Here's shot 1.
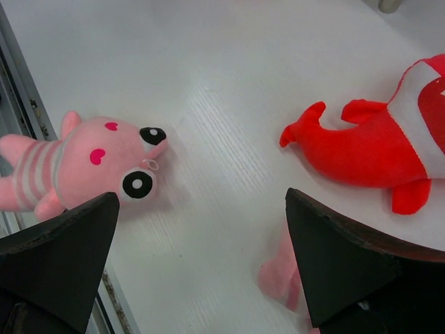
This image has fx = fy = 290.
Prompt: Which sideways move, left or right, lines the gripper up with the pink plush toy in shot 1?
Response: left

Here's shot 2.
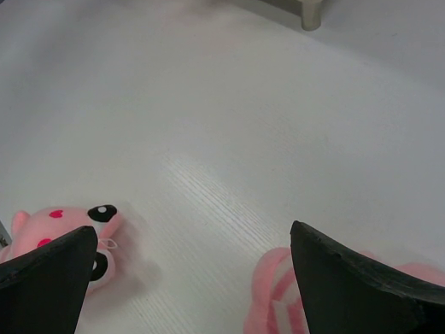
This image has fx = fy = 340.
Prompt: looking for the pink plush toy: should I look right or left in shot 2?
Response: left

